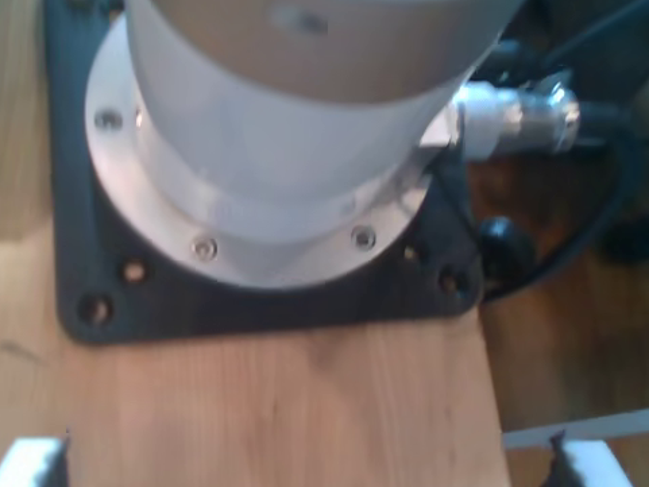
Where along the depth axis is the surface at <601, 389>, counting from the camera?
approximately 120.8 cm

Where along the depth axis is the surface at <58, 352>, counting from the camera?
approximately 26.3 cm

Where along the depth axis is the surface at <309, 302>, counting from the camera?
approximately 26.4 cm

